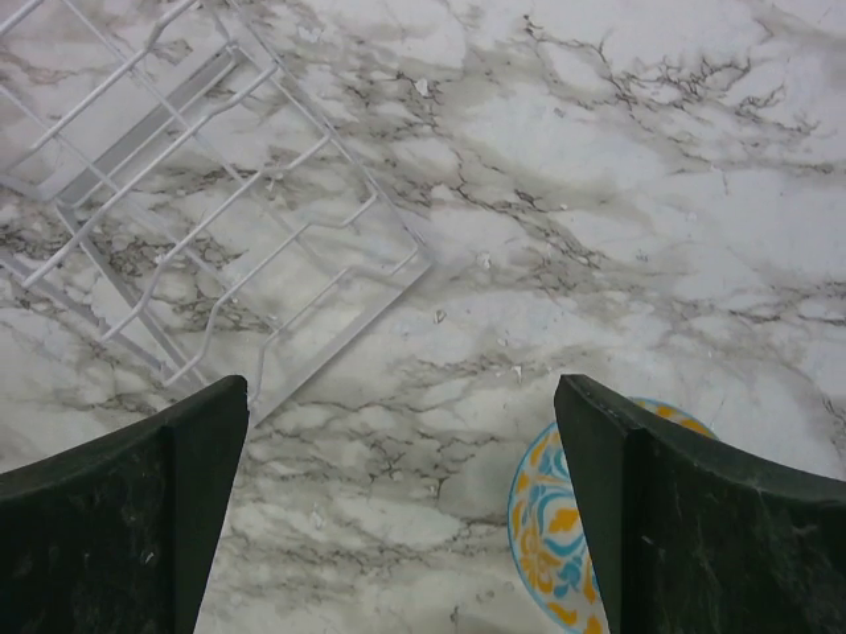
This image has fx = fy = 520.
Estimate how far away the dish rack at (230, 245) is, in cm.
34.2
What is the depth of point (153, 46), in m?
0.351
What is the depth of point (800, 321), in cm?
31.5
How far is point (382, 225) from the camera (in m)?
0.332
